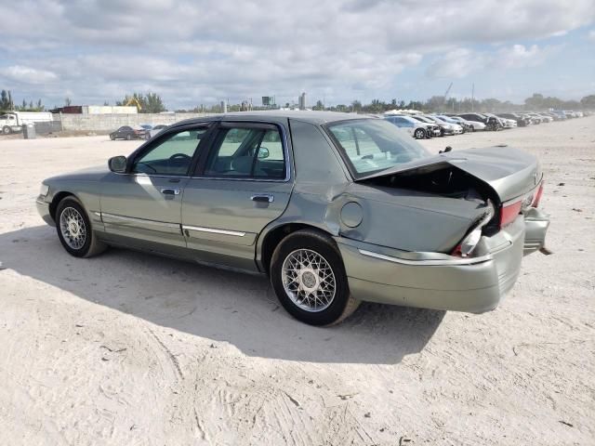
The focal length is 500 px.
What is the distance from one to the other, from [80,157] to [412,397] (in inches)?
839

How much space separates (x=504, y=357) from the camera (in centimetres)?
328

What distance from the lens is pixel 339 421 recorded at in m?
2.67

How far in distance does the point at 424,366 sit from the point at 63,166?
53.2 ft

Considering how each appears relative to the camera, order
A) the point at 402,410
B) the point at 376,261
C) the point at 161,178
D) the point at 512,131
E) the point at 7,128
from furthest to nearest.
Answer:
1. the point at 7,128
2. the point at 512,131
3. the point at 161,178
4. the point at 376,261
5. the point at 402,410

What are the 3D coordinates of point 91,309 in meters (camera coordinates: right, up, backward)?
(-1.71, -0.72, -4.12)

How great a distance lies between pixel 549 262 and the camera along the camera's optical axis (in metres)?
5.06

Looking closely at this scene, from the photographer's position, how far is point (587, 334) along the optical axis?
11.6 feet

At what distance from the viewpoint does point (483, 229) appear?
127 inches

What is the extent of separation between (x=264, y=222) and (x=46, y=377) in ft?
5.85

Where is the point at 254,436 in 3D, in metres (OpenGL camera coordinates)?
(-0.22, -1.10, -2.56)

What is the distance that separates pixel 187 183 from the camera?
4.34 metres

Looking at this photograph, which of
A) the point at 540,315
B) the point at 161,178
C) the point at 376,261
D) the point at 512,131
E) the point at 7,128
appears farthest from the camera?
the point at 7,128

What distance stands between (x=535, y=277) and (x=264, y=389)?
9.85ft

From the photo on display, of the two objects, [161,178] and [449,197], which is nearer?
[449,197]

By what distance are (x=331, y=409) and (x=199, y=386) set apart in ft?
2.69

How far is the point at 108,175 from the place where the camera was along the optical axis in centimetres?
509

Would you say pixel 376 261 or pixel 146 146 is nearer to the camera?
pixel 376 261

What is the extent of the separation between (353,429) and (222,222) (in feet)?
6.70

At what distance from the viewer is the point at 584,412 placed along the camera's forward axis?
2.68m

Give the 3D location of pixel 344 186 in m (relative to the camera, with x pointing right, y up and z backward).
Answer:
(0.33, 0.26, -3.50)

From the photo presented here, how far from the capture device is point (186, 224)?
432 cm
